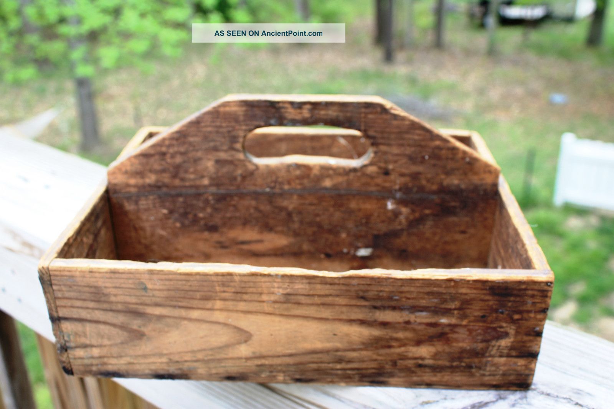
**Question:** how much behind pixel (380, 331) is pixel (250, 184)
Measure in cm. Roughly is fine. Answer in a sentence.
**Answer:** Depth-wise, pixel (250, 184) exceeds pixel (380, 331) by 16 cm.

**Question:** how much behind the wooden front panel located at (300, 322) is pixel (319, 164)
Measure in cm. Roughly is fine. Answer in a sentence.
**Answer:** Depth-wise, pixel (319, 164) exceeds the wooden front panel located at (300, 322) by 16 cm.

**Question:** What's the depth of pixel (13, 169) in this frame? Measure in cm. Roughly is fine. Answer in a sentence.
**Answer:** Measured from the camera, pixel (13, 169) is 76 cm away.

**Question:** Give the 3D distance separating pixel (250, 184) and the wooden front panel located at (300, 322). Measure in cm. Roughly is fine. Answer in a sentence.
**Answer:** Pixel (250, 184) and the wooden front panel located at (300, 322) sit about 19 cm from each other.

